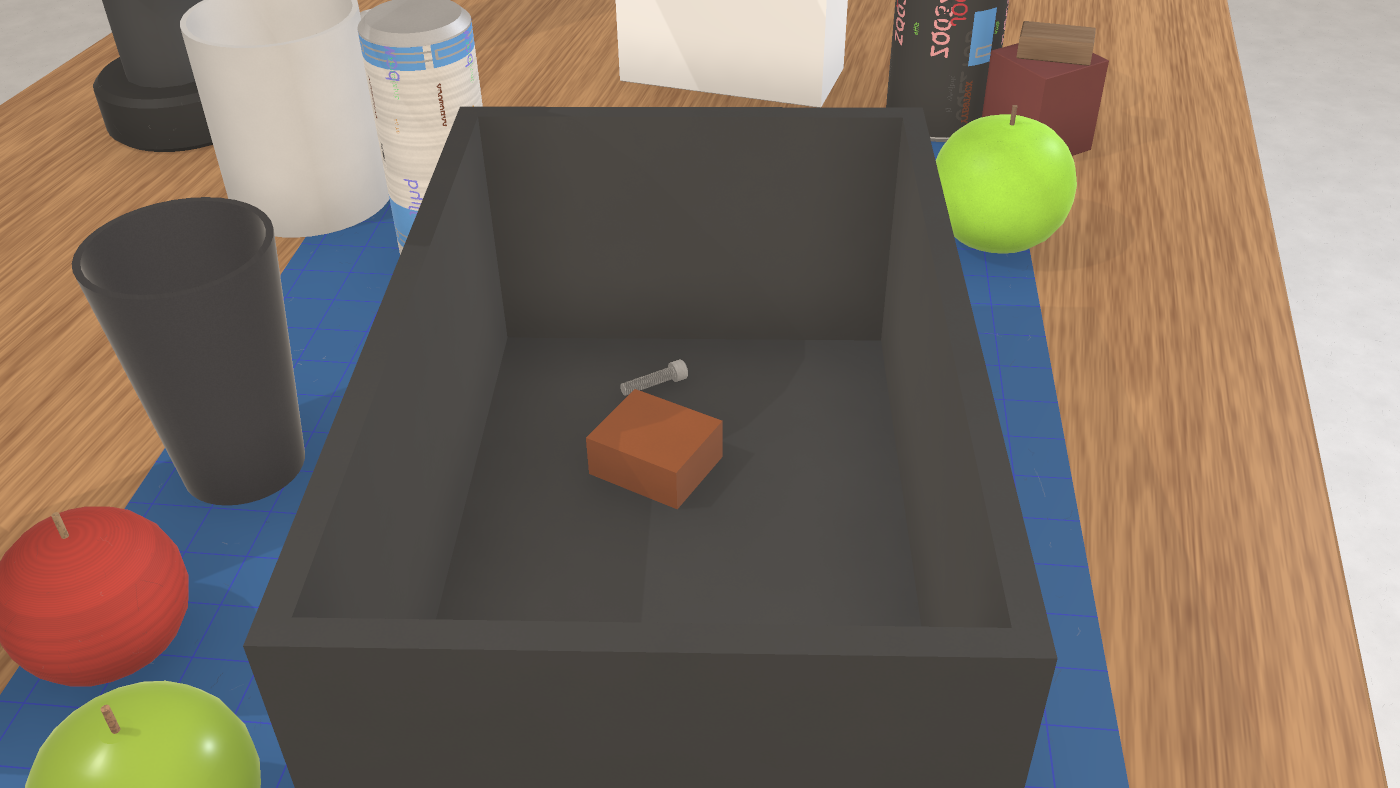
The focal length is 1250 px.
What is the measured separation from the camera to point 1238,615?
47.1 centimetres

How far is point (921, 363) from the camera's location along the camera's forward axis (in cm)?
47.0

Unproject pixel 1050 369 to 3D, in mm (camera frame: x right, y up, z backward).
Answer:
(165, 12, -590)

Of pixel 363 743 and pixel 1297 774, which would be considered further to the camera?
pixel 1297 774

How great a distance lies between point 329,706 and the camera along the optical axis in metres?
0.32

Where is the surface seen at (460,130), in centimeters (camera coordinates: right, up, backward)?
(-10.1, 11.1, -52.7)

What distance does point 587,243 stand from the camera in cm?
57.5

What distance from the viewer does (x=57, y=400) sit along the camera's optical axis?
0.58m

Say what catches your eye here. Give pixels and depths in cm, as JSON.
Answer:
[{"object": "block", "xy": [1056, 43], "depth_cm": 71.3}, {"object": "mug", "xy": [289, 109], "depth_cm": 64.5}]

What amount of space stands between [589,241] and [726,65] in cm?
28.4

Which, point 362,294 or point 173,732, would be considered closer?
point 173,732

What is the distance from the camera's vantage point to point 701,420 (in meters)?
0.53

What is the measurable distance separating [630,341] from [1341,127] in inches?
88.76

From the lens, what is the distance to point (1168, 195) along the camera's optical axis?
0.72m

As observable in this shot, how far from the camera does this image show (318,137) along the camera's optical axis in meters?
0.66

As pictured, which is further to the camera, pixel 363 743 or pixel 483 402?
pixel 483 402

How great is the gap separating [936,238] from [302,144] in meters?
0.37

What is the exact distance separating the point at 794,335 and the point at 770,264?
4.2 cm
